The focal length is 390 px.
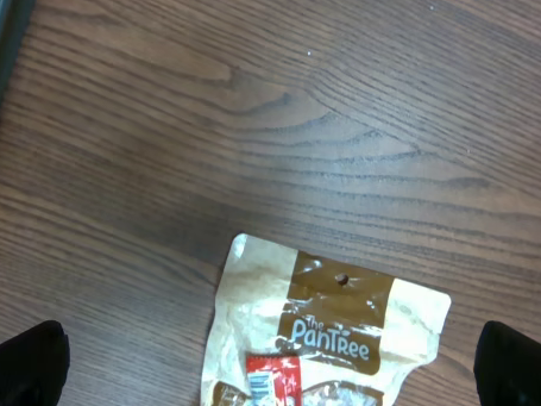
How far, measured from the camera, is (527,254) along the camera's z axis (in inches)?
10.66

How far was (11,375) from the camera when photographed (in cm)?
6.7

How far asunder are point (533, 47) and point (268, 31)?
0.564ft

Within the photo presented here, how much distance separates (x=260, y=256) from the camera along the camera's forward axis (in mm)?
256

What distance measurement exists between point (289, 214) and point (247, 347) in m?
0.088

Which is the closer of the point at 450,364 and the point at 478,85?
the point at 478,85

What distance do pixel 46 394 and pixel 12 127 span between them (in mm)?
213

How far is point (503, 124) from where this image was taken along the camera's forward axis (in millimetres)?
256

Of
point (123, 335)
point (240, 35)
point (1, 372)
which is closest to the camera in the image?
point (1, 372)

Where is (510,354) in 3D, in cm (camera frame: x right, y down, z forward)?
(4.9, 3.1, 7.8)

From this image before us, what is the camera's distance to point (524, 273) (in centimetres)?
27.3

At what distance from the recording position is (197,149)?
9.70 inches

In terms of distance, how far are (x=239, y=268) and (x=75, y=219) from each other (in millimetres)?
111

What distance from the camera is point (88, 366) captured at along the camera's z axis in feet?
0.863

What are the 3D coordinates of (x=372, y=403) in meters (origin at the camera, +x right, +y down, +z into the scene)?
(0.068, 0.133, 0.255)

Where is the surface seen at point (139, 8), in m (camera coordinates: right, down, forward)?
(-0.079, -0.117, 0.232)

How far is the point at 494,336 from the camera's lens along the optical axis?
0.277 ft

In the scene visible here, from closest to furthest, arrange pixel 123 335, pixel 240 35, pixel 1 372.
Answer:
pixel 1 372 < pixel 240 35 < pixel 123 335

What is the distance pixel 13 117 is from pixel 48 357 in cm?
21.3

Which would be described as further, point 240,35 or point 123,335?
point 123,335

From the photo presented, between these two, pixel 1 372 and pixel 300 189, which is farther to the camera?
pixel 300 189

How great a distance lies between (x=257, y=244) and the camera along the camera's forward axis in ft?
0.841

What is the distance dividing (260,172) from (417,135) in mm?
106
